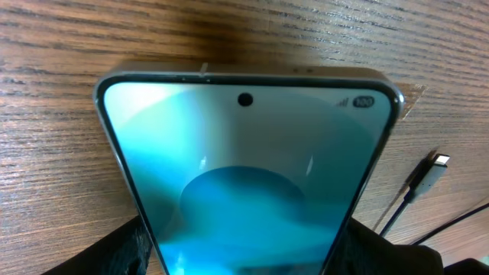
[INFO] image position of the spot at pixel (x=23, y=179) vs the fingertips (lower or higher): Higher.
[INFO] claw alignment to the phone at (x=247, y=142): Right by 0.2cm, up by 4.5cm.
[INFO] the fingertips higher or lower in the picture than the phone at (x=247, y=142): Lower.
